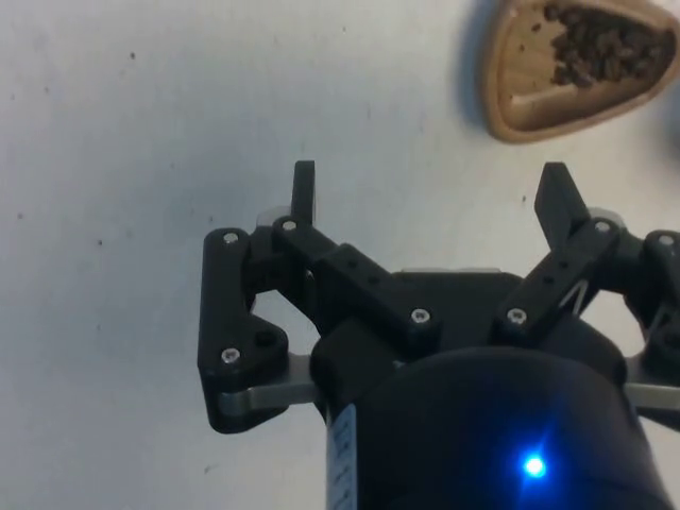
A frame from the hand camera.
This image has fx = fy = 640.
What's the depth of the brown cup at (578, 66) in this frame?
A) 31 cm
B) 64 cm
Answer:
A
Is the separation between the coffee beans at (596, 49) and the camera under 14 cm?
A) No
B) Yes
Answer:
A
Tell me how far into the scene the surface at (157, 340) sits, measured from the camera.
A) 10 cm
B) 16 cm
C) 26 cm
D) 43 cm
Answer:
D
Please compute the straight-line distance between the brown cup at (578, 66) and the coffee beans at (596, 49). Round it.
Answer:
1 cm.
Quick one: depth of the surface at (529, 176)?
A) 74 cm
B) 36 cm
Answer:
B
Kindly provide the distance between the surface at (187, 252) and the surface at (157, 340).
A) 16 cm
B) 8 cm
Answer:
B
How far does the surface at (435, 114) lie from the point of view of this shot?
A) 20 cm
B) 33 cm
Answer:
B
